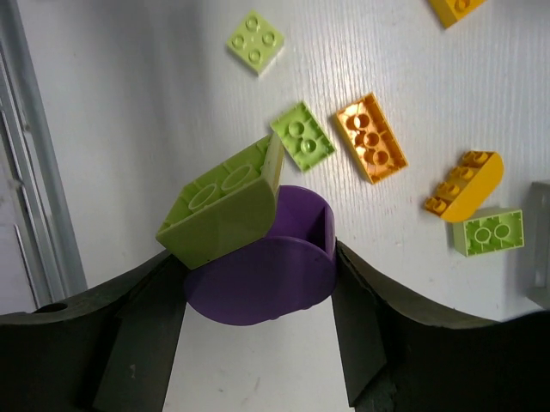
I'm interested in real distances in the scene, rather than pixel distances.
measured distance the spot at pixel (308, 209) to the spot at pixel (524, 114) ... 9.8 inches
nearer the camera, the spot at pixel (308, 209) or the spot at pixel (436, 287) ... the spot at pixel (308, 209)
direct distance the spot at pixel (255, 59)–the spot at pixel (132, 373) ... 9.0 inches
measured distance the spot at pixel (322, 298) to the spot at pixel (136, 218) ... 8.7 inches
the spot at pixel (524, 114) range from camera ... 10.8 inches
further back: the spot at pixel (132, 373) or the spot at pixel (322, 298) ... the spot at pixel (322, 298)
the spot at pixel (255, 59) or the spot at pixel (136, 218) in front ... the spot at pixel (255, 59)
